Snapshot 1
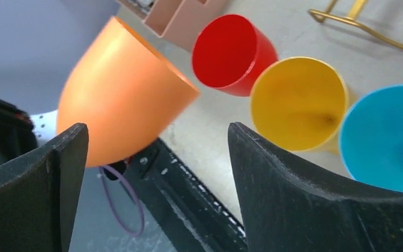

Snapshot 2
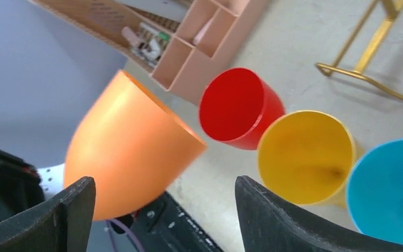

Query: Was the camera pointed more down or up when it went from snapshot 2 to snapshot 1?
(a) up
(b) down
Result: (b)
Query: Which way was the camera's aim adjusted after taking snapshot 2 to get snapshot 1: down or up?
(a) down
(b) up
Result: (a)
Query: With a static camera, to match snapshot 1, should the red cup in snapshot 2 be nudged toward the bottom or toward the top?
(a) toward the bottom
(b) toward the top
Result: (b)
